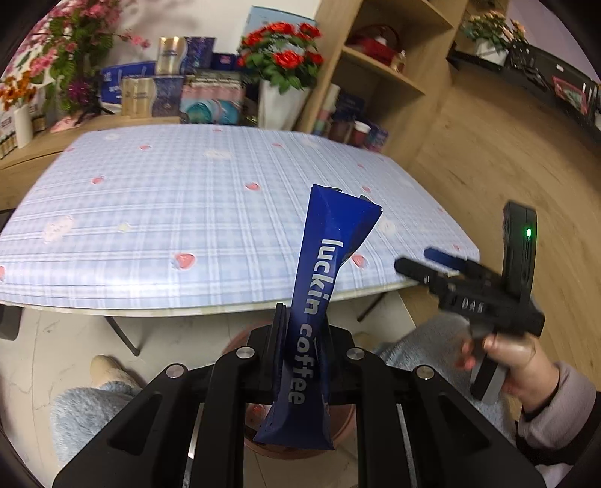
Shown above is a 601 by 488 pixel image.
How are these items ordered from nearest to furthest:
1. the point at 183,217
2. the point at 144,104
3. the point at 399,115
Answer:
the point at 183,217 < the point at 144,104 < the point at 399,115

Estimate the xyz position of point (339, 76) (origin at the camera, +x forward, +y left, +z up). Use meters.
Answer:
(0.855, -0.191, 0.814)

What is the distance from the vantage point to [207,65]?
0.600 meters

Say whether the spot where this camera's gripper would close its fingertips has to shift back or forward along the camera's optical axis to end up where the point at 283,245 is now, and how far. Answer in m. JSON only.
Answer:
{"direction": "forward", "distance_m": 0.202}

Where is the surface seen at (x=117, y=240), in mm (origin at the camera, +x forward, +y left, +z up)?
(244, 247, 13)

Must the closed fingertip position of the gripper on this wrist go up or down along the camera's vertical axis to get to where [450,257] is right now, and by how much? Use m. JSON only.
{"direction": "up", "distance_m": 0.024}

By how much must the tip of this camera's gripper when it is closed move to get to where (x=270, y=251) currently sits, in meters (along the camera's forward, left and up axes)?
(0.186, 0.039, 0.032)

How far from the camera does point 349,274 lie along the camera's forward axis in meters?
0.338

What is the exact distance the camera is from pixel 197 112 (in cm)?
57.4

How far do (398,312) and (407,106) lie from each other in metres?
0.915

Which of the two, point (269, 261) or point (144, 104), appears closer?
point (269, 261)

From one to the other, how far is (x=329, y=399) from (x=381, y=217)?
464 millimetres

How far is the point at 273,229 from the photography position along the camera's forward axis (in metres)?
0.349

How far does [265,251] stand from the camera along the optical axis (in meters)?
0.312

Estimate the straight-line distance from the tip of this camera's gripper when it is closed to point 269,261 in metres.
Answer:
0.177

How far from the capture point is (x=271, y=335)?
87mm

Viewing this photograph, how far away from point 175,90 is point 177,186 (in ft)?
1.872

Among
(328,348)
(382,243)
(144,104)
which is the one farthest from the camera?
(144,104)

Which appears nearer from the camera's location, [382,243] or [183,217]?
[183,217]

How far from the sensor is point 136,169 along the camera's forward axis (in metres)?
0.357

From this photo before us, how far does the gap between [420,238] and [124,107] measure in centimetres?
110.6

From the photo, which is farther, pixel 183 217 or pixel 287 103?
pixel 287 103

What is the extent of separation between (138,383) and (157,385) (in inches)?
27.18

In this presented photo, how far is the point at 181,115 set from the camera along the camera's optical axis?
569 mm

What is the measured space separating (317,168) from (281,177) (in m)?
0.130

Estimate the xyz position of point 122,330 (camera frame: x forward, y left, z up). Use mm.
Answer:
(559, 576, -263)

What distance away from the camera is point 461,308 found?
15.0 cm
